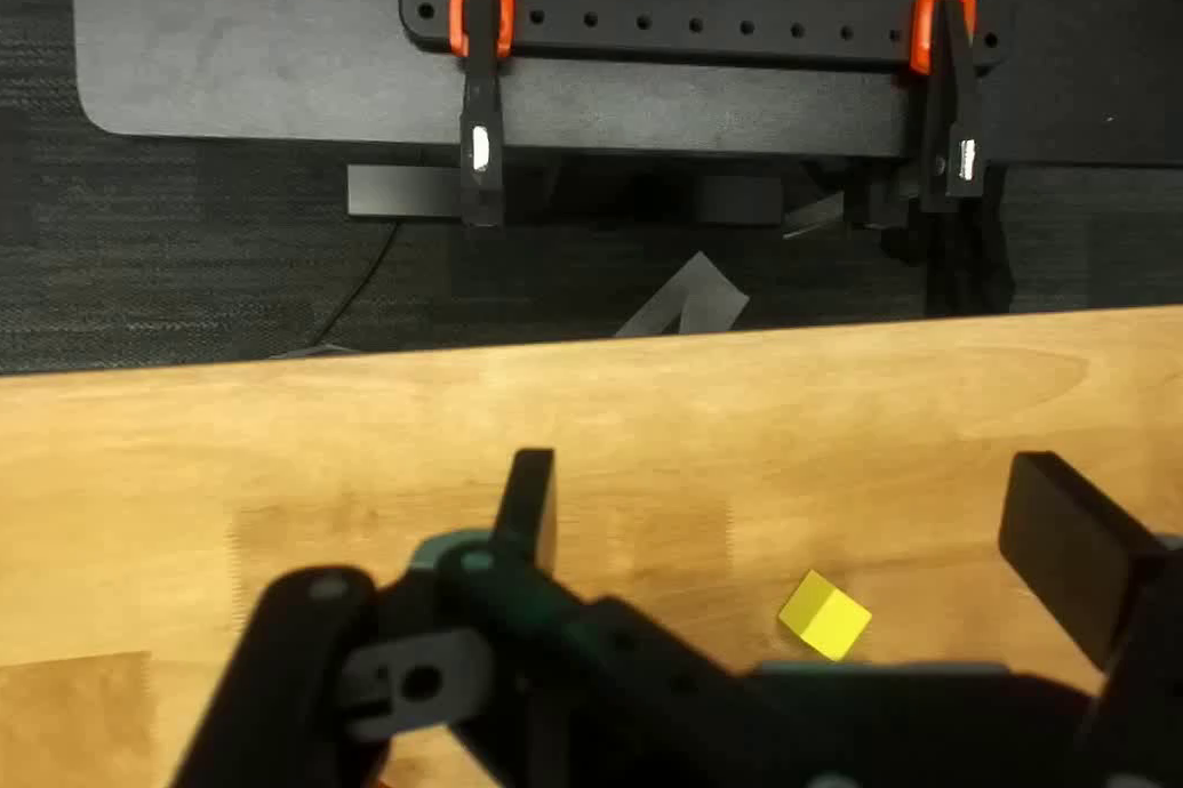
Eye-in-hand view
### Would you say the yellow block is wider than 20 millimeters? Answer yes or no.
yes

